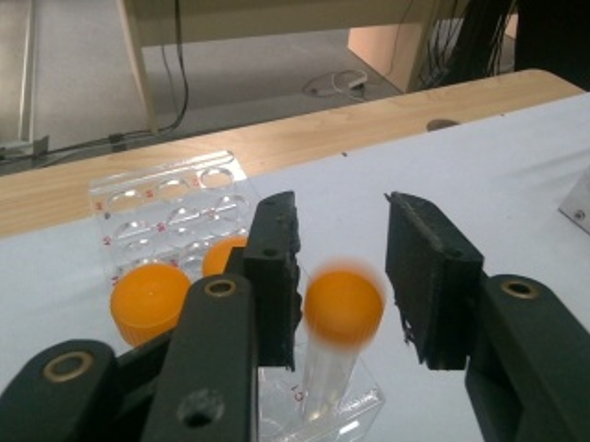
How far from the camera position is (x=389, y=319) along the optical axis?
9.48 inches

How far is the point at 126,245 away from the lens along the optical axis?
18.5cm

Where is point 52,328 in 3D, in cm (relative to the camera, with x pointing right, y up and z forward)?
(-13.6, -6.0, 22.5)

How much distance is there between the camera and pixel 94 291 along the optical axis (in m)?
0.244

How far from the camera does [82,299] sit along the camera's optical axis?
0.786 ft

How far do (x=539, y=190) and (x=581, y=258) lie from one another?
0.075 meters

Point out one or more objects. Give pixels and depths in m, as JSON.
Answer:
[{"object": "orange-capped tube", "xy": [342, 308], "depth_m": 0.090}]

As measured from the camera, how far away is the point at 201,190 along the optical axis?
20.9 centimetres

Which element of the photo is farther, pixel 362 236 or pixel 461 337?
pixel 362 236

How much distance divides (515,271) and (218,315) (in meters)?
0.265

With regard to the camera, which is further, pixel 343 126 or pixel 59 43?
pixel 59 43

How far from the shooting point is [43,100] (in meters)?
1.679

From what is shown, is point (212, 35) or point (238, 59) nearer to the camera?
point (212, 35)

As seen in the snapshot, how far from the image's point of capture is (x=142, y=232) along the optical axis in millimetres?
190

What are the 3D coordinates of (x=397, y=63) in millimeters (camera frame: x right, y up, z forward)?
(490, 754, 1899)

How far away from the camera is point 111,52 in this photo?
206.3 cm

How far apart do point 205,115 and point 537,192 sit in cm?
151.1

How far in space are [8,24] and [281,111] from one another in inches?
67.78
